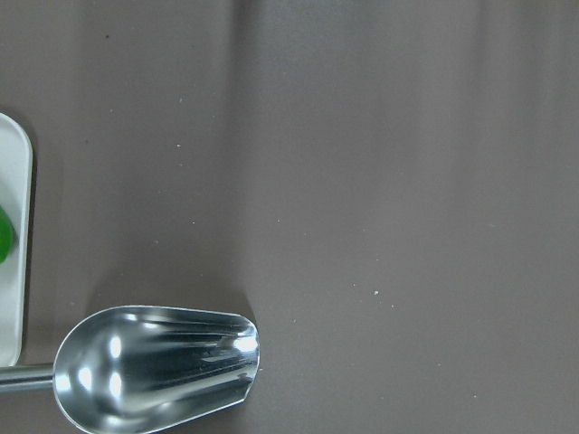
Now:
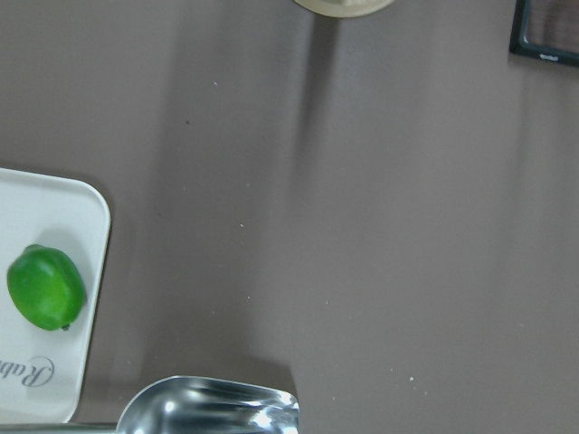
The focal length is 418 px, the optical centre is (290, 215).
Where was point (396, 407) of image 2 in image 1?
[361, 323]
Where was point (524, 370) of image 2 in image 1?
[493, 273]
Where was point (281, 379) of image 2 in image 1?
[236, 304]
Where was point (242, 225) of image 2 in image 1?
[178, 145]
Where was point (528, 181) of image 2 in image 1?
[488, 70]
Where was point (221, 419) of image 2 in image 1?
[173, 350]
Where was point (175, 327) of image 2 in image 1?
[118, 261]
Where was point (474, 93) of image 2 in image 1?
out of view
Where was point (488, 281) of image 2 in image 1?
[451, 183]
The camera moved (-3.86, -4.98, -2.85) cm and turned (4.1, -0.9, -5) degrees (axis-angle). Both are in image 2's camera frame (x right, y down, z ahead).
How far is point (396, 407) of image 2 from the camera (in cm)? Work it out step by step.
Match in image 1: (361, 323)
Lens distortion: small
Without the rotation = (361, 323) rotated by (-4.1, 0.9, 5) degrees = (358, 362)
Parallax in y = 362 - 407 = -45 px
Pixels from centre = 362 - 215 = 147 px
Depth = (focal length * move down - pixels from centre * move ahead) / parallax = (418 * (-4.98) - 147 * (-2.85)) / (-45) = (-2081.64 - (-418.95)) / (-45) = -1662.69 / (-45) = 36.9 cm
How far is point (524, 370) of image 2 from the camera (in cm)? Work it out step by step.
Match in image 1: (493, 273)
Lens distortion: small
Without the rotation = (493, 273) rotated by (-4.1, 0.9, 5) degrees = (497, 323)
Parallax in y = 323 - 370 = -47 px
Pixels from centre = 323 - 215 = 108 px
Depth = (focal length * move down - pixels from centre * move ahead) / parallax = (418 * (-4.98) - 108 * (-2.85)) / (-47) = (-2081.64 - (-307.8)) / (-47) = -1773.84 / (-47) = 37.7 cm
